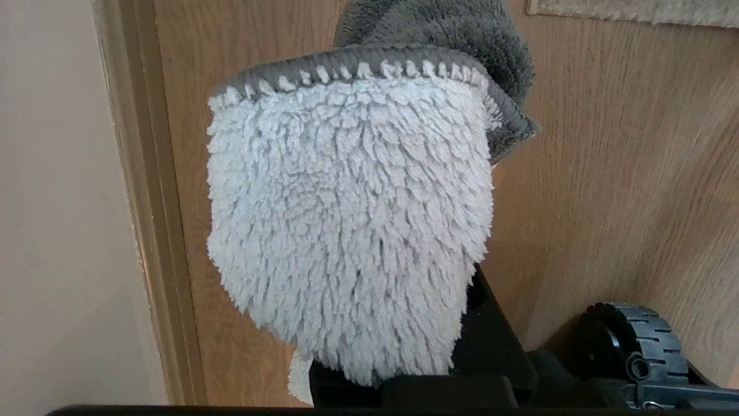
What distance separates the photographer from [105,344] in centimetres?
39.9

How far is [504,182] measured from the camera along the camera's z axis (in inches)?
18.70

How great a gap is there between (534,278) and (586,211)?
0.114m

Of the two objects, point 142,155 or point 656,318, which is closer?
point 142,155

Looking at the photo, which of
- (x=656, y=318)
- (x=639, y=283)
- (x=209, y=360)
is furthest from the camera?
(x=209, y=360)

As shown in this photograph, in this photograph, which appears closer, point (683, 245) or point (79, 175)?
point (79, 175)

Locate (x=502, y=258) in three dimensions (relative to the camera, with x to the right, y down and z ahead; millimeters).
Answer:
(184, 60, 516)

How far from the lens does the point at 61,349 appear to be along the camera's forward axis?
1.126 feet

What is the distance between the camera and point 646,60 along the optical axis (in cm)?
41.3

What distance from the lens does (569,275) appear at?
524 millimetres

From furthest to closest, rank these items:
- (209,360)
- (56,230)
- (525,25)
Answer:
(209,360)
(525,25)
(56,230)

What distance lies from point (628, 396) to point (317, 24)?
0.493 meters

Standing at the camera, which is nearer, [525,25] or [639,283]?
[525,25]

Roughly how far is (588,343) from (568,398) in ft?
0.500

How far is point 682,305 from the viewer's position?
0.536 metres

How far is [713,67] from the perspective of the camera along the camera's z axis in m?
0.414

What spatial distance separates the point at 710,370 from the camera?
22.75 inches

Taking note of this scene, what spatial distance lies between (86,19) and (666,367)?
2.220 feet

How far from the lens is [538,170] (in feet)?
1.534

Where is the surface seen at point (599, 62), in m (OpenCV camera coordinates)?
(0.258, -0.170, 0.415)

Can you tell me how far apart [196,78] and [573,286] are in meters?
0.558

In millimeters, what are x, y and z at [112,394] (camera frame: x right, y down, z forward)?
(-286, 202, 421)

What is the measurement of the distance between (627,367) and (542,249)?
171mm
